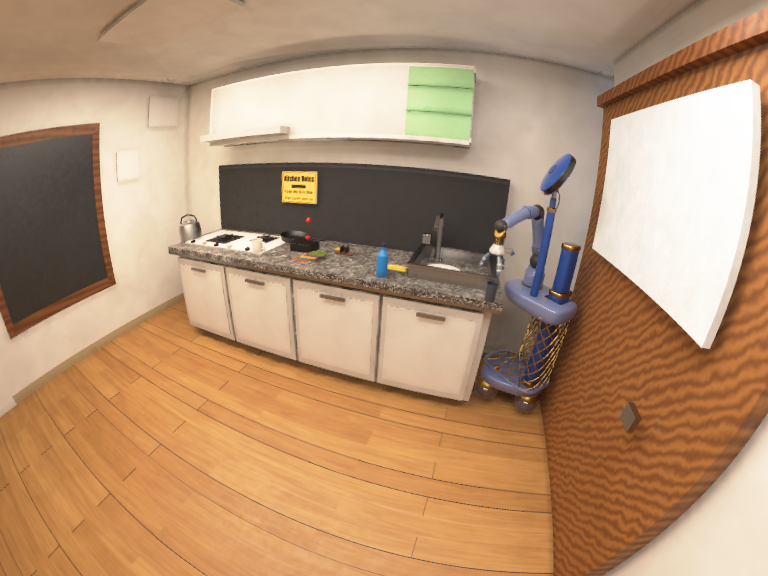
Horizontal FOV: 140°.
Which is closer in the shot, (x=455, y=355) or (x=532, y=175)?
(x=455, y=355)

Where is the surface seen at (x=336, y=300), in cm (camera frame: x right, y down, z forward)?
(-30.8, 8.1, 202.0)

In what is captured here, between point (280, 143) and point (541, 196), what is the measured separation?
2309 millimetres

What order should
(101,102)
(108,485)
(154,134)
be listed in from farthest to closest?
(154,134), (101,102), (108,485)

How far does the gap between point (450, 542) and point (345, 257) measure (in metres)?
1.96

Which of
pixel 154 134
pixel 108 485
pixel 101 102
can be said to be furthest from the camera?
pixel 154 134

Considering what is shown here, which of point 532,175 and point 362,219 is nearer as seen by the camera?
point 532,175

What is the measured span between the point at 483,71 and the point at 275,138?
1.74 meters

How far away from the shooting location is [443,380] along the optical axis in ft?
6.67

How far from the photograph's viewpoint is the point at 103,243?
7.018 feet

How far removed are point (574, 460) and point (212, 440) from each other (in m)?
2.14

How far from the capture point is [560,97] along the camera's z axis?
5.942ft

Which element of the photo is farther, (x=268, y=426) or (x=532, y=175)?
(x=532, y=175)

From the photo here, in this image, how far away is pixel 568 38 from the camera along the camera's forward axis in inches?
49.66

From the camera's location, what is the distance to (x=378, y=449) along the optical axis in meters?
1.76

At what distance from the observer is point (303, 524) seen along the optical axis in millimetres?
1236

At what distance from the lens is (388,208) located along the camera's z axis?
245.4 cm

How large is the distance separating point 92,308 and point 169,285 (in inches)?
42.11

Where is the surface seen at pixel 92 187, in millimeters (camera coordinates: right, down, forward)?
(-2669, -920, 1886)

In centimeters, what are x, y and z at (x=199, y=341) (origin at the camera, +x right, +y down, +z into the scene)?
(-176.6, 51.2, 262.1)

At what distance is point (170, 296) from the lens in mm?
3149

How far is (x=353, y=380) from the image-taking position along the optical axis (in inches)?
93.48

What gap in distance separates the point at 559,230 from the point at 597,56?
4.550ft
